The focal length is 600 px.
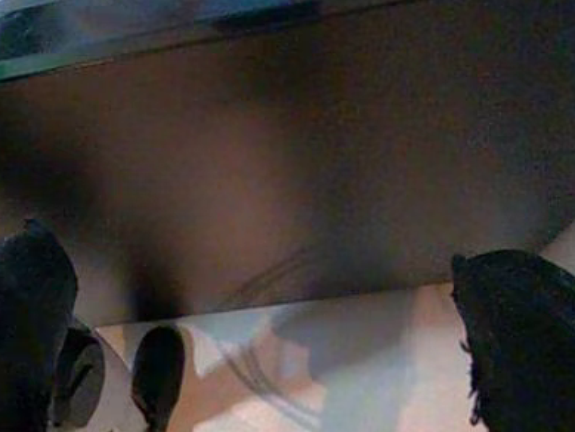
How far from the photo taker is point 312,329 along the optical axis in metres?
0.74

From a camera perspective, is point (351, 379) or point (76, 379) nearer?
point (76, 379)

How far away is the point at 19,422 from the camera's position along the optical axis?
73 millimetres

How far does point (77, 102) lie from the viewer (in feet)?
1.03

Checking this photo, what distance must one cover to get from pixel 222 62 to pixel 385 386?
1.655ft

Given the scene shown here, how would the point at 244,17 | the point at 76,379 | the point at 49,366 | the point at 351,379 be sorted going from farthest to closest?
1. the point at 351,379
2. the point at 76,379
3. the point at 244,17
4. the point at 49,366

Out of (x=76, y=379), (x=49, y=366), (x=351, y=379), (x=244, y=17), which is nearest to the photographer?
(x=49, y=366)

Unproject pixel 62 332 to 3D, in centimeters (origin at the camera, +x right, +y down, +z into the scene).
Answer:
(-3.6, 1.8, 9.1)

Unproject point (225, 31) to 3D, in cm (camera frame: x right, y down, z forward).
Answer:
(-3.0, -8.7, 28.1)

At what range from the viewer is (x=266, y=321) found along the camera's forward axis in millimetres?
755

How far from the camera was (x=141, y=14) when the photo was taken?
272 mm

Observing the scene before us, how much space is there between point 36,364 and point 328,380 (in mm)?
662

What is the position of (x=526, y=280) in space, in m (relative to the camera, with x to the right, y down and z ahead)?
(0.032, 0.009, 0.086)

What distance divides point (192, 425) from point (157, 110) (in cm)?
51.0

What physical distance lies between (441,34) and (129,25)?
151mm

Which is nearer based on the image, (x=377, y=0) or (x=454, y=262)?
(x=454, y=262)

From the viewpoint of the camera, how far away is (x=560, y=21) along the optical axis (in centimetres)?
30.6

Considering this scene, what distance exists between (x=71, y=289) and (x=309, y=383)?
65.0 cm

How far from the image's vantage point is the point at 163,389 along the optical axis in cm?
70.3

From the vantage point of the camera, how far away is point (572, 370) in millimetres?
76

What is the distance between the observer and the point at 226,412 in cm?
72.5

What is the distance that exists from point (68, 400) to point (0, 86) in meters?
0.23
